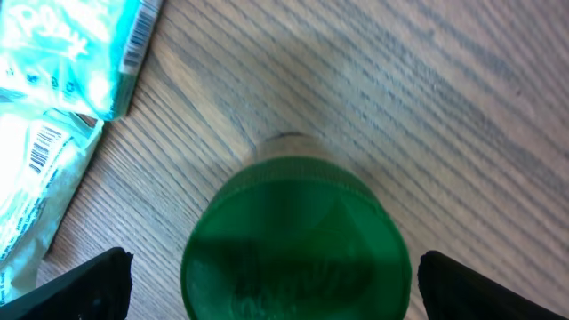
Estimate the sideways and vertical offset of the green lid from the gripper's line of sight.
0.4 cm right / 1.5 cm up.
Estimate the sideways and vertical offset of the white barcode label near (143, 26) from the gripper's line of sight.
6.5 cm left / 7.2 cm up.
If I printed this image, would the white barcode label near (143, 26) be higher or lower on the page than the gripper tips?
Higher.
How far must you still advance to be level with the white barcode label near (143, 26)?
7.6 cm.
